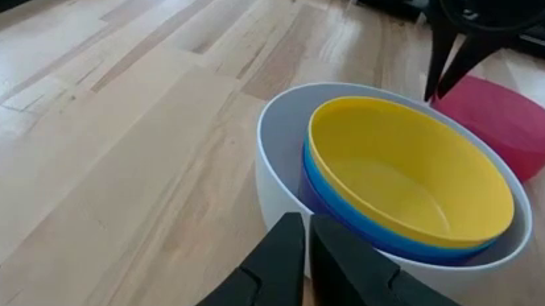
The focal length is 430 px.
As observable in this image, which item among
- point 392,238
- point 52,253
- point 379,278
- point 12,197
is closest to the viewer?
point 379,278

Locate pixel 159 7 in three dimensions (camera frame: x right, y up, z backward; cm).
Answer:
(-13.0, 16.7, -49.5)

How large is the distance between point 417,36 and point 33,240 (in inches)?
22.29

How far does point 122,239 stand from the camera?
0.233m

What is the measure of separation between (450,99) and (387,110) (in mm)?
159

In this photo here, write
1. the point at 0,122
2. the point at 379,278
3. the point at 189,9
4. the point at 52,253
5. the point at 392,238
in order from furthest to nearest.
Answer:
the point at 189,9
the point at 0,122
the point at 52,253
the point at 392,238
the point at 379,278

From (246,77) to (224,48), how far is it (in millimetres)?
59

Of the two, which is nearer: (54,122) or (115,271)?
(115,271)

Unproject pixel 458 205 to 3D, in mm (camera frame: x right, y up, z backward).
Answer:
(117, -33, -268)

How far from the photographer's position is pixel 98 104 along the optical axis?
32.3 cm

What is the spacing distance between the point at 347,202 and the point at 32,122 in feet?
0.733

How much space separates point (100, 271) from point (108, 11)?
334 millimetres

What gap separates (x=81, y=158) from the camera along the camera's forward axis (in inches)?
10.80

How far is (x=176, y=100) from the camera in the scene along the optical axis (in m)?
0.351

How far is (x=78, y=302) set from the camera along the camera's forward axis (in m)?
0.200

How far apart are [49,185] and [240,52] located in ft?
0.835

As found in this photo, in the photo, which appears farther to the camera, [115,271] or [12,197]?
[12,197]

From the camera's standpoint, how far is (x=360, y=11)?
659 millimetres

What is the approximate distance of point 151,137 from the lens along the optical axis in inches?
12.09

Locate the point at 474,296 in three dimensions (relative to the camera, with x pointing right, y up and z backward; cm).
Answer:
(12.4, -8.8, -25.9)

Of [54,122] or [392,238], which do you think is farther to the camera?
[54,122]

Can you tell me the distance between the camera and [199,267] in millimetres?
230

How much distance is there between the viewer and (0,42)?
14.22 inches
